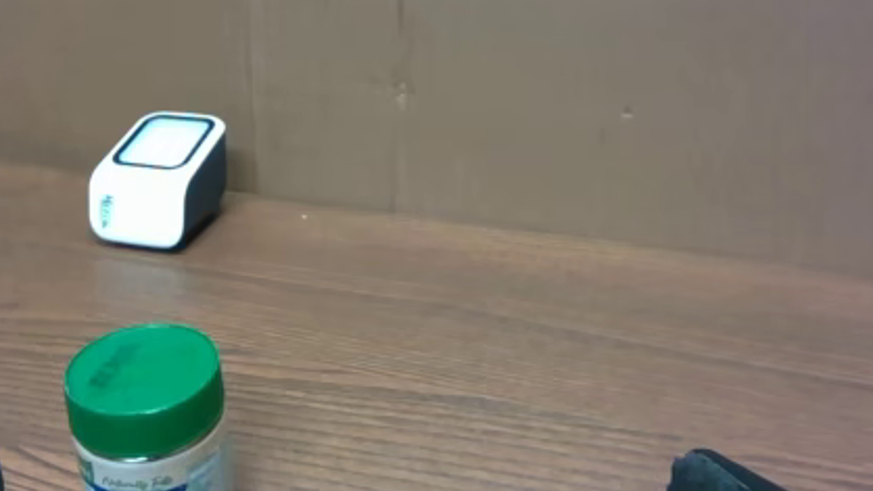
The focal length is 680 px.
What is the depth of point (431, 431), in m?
0.379
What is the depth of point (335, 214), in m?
0.653
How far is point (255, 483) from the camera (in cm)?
34.3
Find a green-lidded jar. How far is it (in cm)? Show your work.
Location: (147, 406)
Edge pixels: (78, 453), (225, 428)
Apparent size = √((225 − 78)² + (453 − 428)²) = 149 px
Real size ≈ 6.0 cm
Distance = focal length × real size ÷ apparent size = 680 × 6.0 ÷ 149 = 27.4 cm
